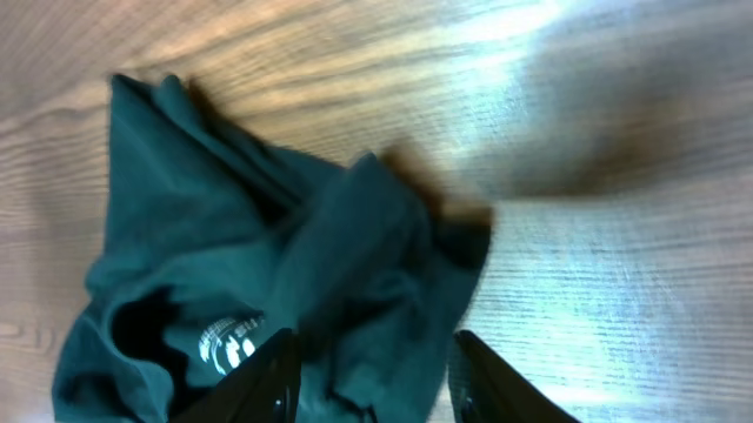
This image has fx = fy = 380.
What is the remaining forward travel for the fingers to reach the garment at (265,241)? Approx. 44 millimetres.
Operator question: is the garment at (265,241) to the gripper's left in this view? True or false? true
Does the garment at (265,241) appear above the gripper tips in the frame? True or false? True.
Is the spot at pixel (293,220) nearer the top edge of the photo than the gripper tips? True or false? True.
